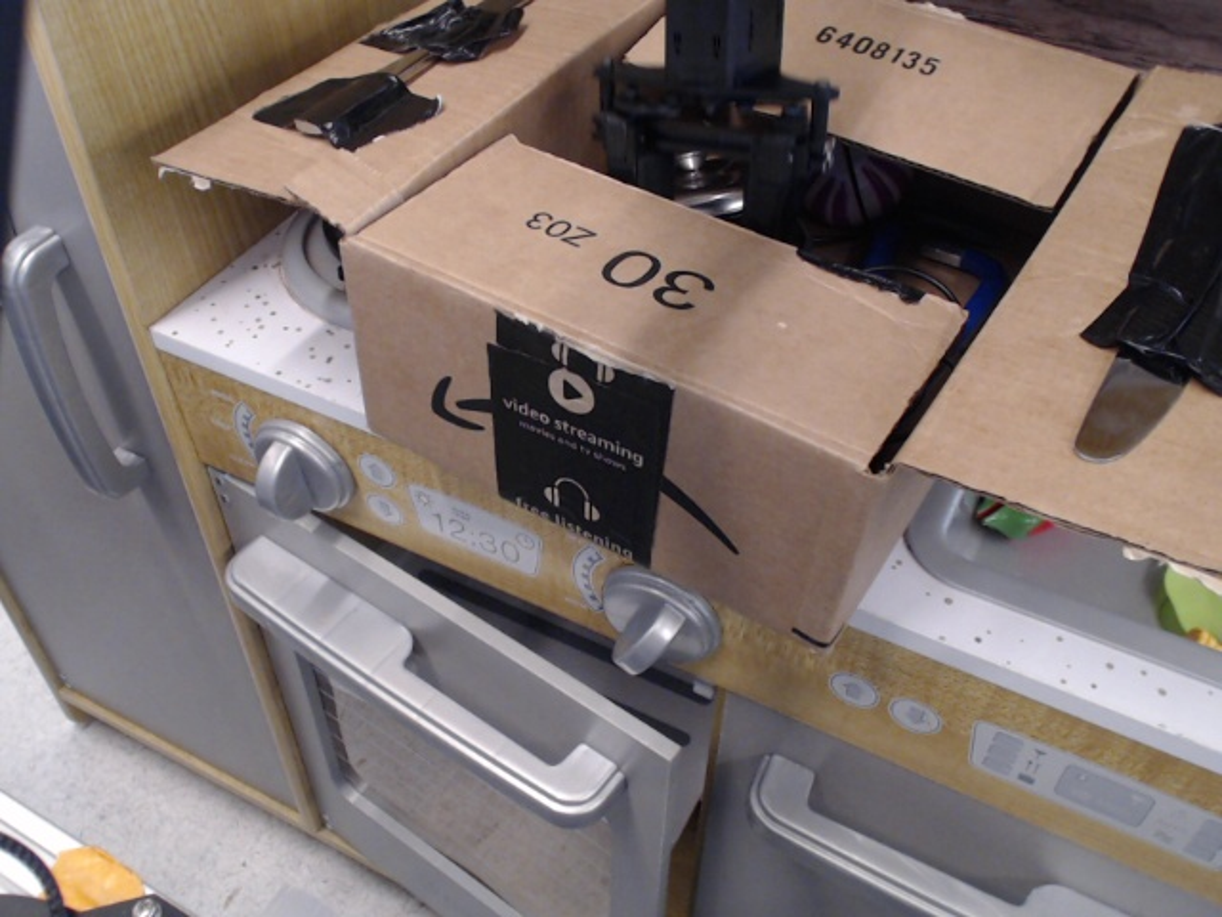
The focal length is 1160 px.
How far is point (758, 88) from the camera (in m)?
0.43
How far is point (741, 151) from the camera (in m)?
0.45
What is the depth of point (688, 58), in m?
0.44
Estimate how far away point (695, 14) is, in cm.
42.7
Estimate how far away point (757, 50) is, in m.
0.44
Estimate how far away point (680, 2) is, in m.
0.43
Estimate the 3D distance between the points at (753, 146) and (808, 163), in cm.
2.3
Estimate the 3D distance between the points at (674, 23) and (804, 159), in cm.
7.0
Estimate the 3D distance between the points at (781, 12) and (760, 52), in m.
0.02
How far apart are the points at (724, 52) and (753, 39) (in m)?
0.02
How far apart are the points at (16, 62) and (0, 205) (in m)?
0.02
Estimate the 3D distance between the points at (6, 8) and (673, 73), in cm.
31.0
